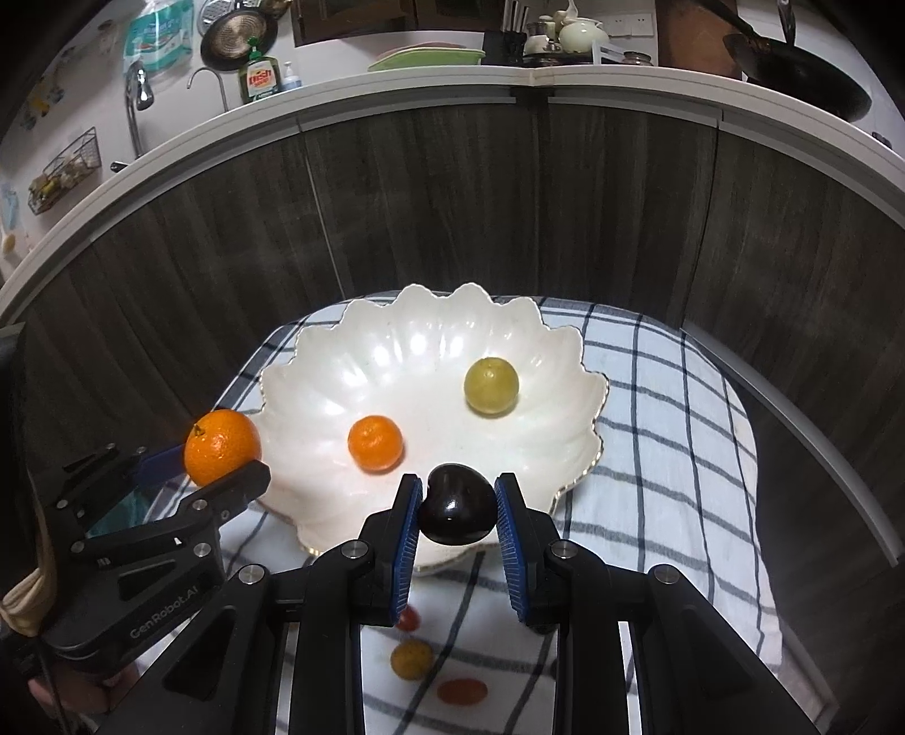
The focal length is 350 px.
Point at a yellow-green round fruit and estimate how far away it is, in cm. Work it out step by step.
Location: (491, 381)
Edge pixels: (491, 357), (491, 415)
Size in pixels = 415 − 357 = 58 px
Physical size ≈ 4.8 cm
Distance from the camera = focal length × physical size / size in pixels = 350 × 4.8 / 58 = 29.0 cm
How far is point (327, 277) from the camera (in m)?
0.556
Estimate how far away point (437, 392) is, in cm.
33.0
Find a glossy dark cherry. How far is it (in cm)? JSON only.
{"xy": [457, 514], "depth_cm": 10.5}
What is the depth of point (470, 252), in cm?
66.3
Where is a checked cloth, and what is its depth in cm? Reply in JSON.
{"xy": [671, 491], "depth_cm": 23.2}
